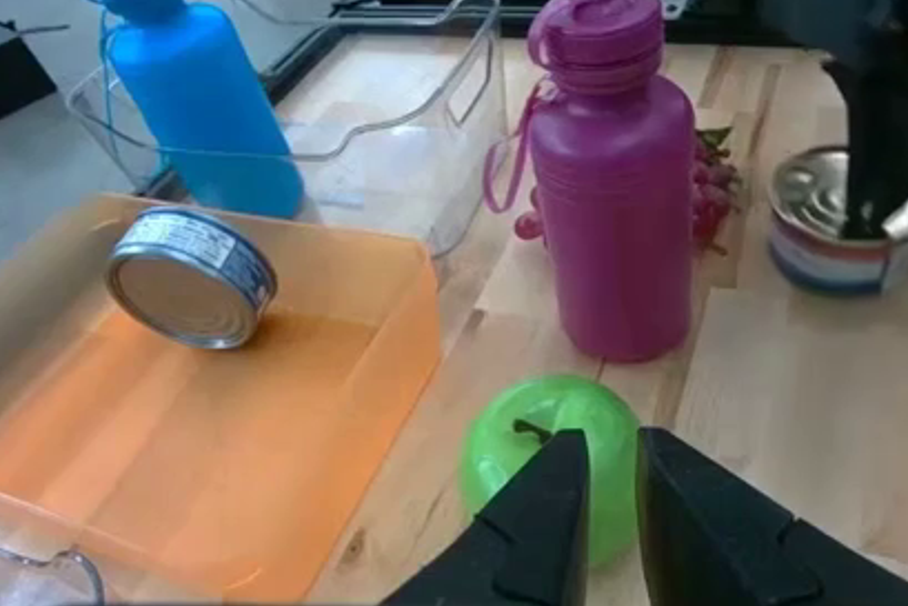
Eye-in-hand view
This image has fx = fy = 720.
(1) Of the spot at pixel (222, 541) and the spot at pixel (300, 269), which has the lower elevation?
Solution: the spot at pixel (222, 541)
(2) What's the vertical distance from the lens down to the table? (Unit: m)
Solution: 0.303 meters
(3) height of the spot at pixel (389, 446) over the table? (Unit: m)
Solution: 0.000 meters
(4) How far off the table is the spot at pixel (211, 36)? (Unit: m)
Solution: 0.132 meters
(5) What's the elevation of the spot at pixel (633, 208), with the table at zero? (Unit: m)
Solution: 0.105 meters
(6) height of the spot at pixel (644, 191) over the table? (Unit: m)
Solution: 0.111 meters
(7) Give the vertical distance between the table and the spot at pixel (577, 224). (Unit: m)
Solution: 0.096 meters
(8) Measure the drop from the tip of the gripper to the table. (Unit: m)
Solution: 0.208 meters
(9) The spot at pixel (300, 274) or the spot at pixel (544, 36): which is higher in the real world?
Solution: the spot at pixel (544, 36)
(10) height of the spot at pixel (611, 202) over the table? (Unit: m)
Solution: 0.109 meters
